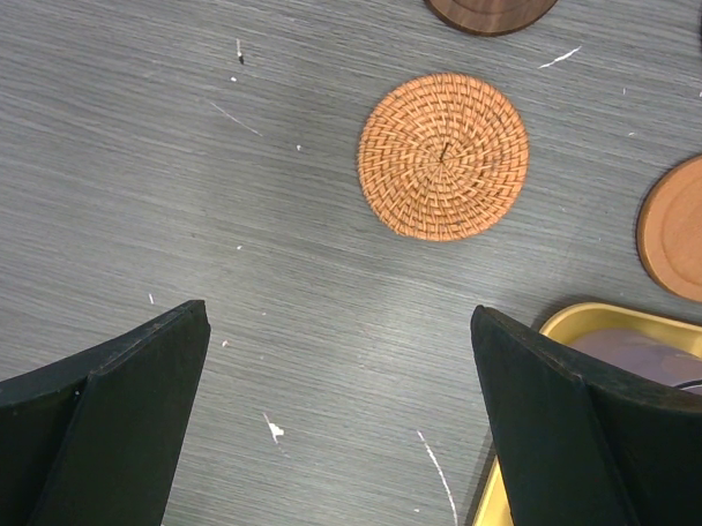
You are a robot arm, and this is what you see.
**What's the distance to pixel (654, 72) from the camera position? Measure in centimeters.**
That's 25.8 cm.

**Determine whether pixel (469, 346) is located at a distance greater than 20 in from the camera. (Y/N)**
N

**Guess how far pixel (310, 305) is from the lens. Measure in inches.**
Roughly 11.4 in.

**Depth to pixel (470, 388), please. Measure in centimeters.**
Roughly 29.5 cm from the viewpoint.

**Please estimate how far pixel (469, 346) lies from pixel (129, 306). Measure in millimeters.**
It's about 223 mm.

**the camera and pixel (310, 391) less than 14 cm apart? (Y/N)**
N

